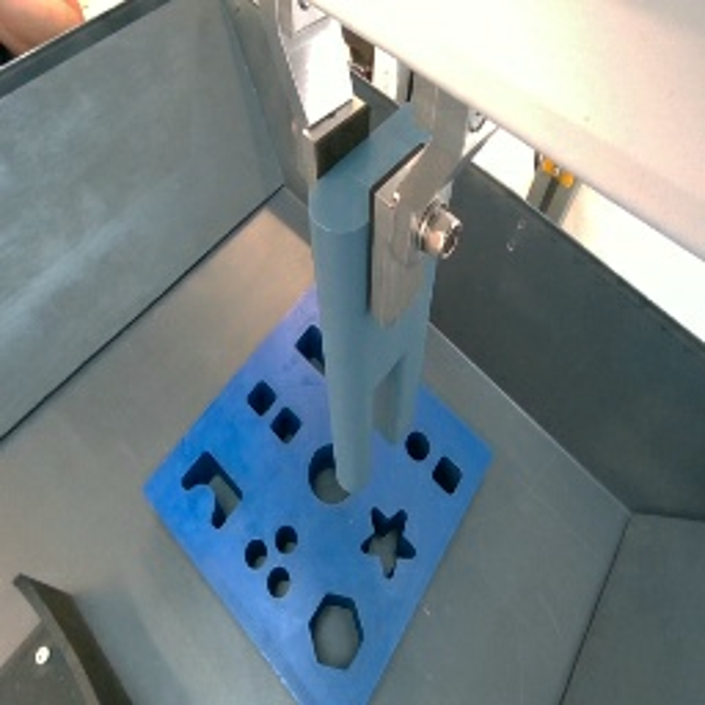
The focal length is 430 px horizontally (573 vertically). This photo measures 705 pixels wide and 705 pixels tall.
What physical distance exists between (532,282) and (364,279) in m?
0.341

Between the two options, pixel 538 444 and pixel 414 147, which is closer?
pixel 414 147

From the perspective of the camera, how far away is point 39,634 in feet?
1.202

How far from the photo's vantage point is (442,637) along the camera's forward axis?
38.5cm

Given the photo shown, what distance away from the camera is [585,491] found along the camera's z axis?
445 millimetres

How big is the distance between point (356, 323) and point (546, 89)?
0.086m

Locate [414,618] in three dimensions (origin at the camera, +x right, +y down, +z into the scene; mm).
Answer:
(64, 182, 390)

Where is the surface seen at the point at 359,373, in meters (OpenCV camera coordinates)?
(0.006, 0.006, 0.162)

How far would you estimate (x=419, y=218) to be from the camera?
11.2cm

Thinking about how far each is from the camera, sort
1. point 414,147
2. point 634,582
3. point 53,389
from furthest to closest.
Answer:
1. point 53,389
2. point 634,582
3. point 414,147

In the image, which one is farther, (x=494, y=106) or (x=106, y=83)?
(x=106, y=83)

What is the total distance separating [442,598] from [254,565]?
17.4 centimetres

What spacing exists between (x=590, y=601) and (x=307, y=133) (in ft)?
1.430

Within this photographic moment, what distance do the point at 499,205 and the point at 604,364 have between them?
0.493 ft

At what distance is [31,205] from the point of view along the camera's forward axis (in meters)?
0.438

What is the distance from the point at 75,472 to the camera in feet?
1.405

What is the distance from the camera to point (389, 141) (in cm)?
12.9

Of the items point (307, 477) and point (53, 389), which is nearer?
point (307, 477)

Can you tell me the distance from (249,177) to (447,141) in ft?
1.645

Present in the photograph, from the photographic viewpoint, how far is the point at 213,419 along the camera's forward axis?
40.4 centimetres

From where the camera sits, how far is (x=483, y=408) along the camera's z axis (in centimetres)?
47.6

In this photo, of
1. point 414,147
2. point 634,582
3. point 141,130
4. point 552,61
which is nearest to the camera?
point 552,61

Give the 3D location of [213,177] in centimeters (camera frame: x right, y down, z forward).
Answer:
(-16.5, -16.5, 53.9)
